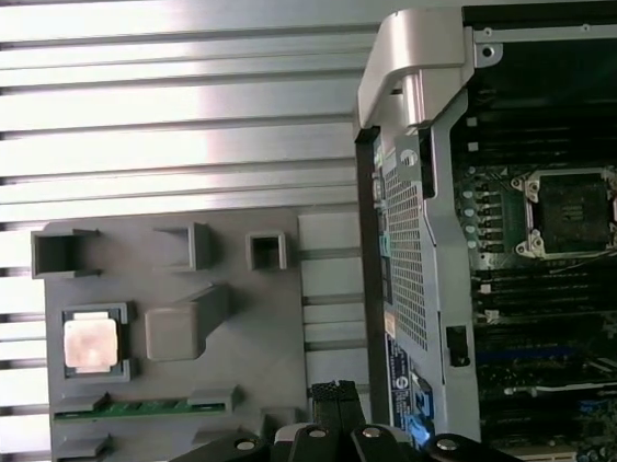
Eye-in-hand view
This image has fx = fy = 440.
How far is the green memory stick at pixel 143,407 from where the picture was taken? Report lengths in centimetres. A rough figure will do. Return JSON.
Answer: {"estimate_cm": 35}
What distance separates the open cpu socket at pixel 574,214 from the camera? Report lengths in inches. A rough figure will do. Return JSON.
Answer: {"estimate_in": 14}
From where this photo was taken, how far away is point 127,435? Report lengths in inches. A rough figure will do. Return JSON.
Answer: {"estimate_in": 14}
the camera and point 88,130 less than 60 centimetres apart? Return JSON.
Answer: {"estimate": true}
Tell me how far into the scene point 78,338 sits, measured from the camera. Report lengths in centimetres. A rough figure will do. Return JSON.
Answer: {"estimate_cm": 35}
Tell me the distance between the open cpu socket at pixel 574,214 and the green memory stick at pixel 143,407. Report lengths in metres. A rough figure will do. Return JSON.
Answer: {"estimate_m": 0.39}
